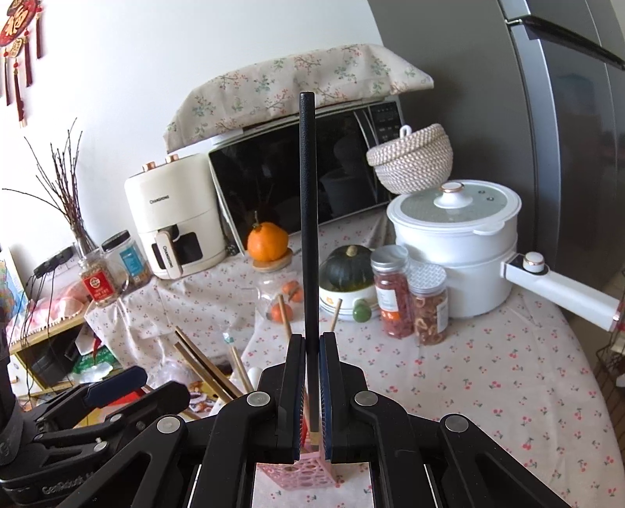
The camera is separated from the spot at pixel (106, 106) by 0.661 m.
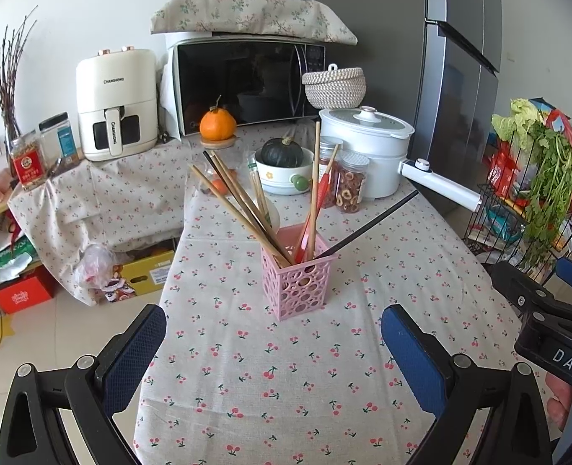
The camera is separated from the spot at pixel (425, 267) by 0.418 m.
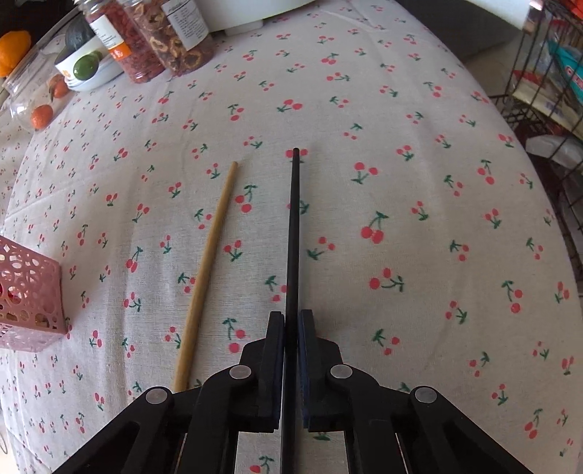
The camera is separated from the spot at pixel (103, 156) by 0.196 m.
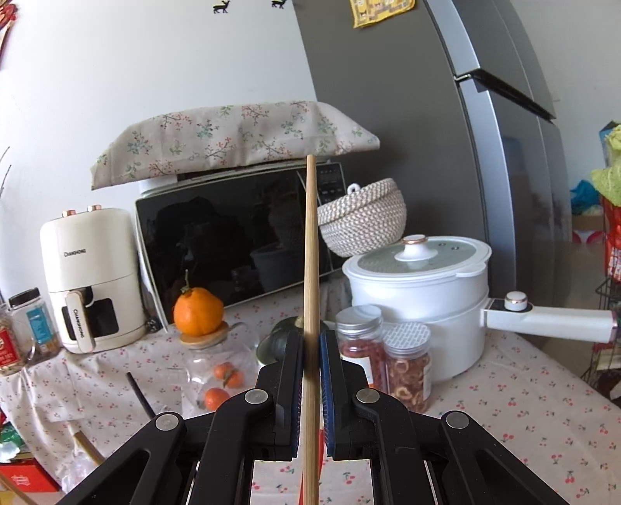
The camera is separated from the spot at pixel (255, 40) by 0.793 m.
